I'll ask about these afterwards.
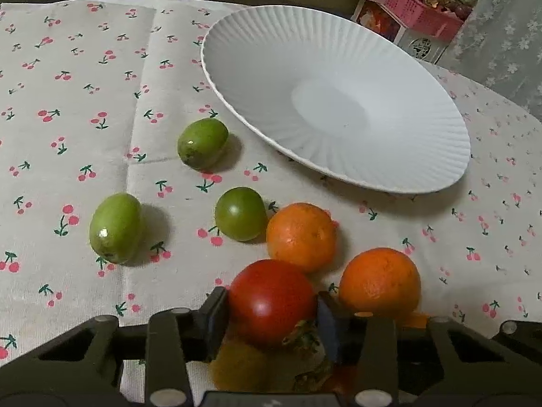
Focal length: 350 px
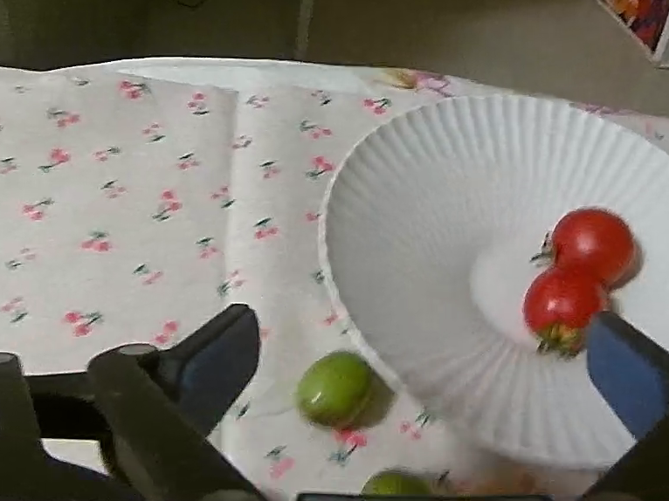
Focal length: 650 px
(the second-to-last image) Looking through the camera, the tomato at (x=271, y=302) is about 132 millimeters away.
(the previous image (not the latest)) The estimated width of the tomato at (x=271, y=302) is 35 millimeters.
